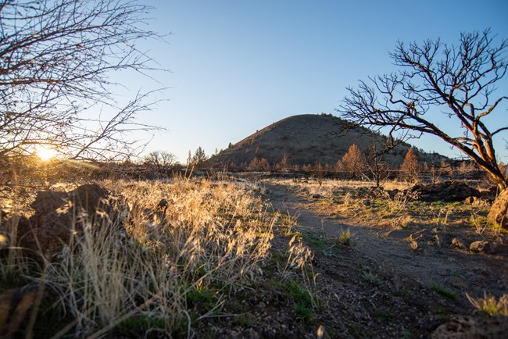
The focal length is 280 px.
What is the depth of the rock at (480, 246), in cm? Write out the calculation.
Edges: (468, 246), (490, 246)
Actual size ~ 40.6 cm
Size in the image = 490 - 468 = 22 px
Depth = focal length * actual size / size in the image = 280 * 40.6 / 22 = 516.7 cm
